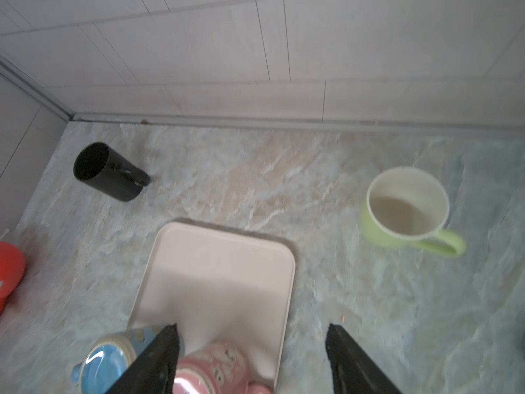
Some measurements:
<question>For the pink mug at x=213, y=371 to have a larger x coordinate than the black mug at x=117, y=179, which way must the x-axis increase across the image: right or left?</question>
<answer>right</answer>
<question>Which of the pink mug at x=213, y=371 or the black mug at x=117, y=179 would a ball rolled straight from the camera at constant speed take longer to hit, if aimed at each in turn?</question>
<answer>the black mug</answer>
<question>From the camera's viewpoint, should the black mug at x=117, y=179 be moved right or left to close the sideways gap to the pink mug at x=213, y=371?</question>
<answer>right</answer>
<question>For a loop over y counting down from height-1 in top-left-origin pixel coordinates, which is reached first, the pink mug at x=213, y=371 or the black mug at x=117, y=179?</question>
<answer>the pink mug</answer>
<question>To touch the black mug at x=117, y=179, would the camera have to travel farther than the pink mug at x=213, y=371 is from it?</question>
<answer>yes</answer>
